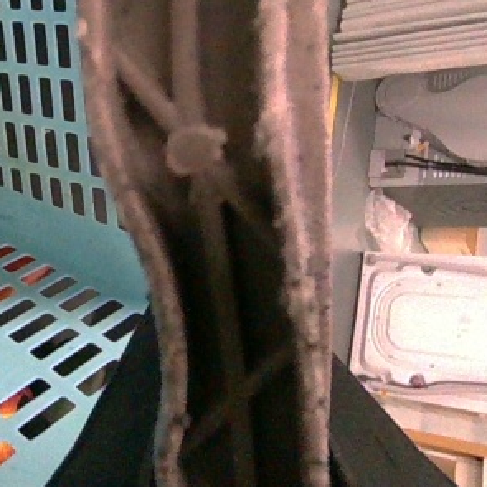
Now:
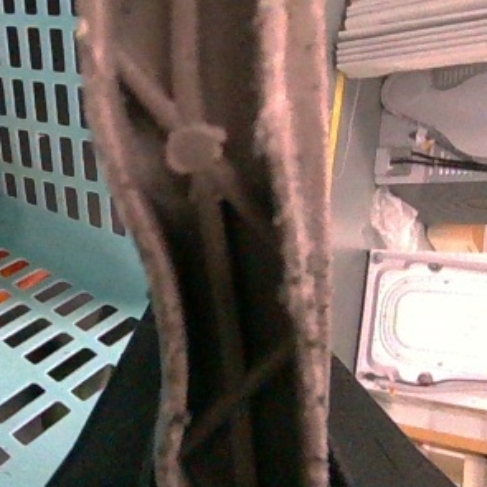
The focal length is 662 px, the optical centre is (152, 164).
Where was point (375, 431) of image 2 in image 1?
on the gripper
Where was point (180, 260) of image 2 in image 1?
moved
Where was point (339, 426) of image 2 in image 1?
on the gripper
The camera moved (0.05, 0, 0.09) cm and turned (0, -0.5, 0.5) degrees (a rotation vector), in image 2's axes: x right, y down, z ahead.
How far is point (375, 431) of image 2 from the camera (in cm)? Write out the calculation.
Same point in image 1: it moves with the camera, so can't triangulate
Estimated depth ≈ 7.3 cm
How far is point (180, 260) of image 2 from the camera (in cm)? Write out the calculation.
Same point in image 1: it moved, so can't triangulate
Estimated depth ≈ 7.4 cm
